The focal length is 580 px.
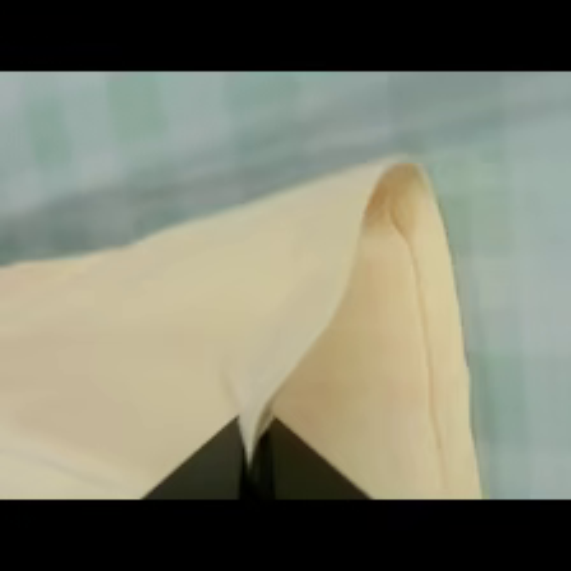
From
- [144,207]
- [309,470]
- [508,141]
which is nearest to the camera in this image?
[309,470]

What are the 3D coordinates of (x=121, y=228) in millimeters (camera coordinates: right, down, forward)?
(-73, -51, 336)

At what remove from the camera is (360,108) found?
233 millimetres

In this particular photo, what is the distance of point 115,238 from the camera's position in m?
0.341

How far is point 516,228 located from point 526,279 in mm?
19

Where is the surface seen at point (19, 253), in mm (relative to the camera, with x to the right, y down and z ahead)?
(-158, -44, 403)

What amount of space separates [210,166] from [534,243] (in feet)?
0.494

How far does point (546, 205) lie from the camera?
7.96 inches

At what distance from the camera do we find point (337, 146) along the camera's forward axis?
0.797 ft

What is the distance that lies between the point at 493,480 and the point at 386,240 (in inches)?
4.38

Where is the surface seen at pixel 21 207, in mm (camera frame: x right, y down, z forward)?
(-150, -73, 389)

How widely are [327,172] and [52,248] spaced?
0.684 ft

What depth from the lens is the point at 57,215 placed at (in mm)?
368

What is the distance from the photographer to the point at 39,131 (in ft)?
1.172

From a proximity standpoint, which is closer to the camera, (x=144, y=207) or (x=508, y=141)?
(x=508, y=141)

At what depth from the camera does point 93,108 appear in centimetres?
32.5

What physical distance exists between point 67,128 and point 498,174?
0.243 metres

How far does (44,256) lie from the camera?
0.388 m

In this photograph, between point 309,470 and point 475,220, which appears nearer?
point 309,470

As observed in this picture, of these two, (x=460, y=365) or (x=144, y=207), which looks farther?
(x=144, y=207)

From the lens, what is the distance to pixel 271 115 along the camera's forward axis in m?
0.258

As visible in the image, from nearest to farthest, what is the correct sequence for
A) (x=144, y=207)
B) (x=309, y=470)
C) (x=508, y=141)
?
(x=309, y=470) → (x=508, y=141) → (x=144, y=207)

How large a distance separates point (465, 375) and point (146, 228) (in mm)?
185
